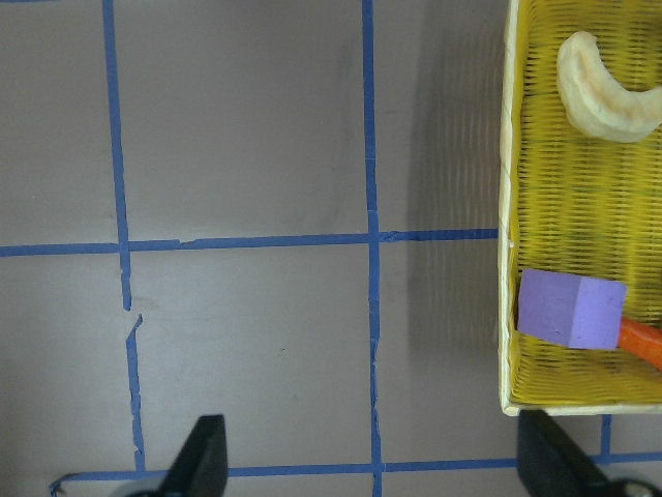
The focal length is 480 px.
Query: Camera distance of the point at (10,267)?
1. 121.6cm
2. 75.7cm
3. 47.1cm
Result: 3.
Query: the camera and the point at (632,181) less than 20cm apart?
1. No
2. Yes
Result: 1.
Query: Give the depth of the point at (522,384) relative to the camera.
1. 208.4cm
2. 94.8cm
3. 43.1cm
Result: 3.
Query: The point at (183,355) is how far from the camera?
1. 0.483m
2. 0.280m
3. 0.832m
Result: 1.
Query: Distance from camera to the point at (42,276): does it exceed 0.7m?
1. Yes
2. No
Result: 2.
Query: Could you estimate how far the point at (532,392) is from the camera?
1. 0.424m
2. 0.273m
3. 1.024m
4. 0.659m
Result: 1.
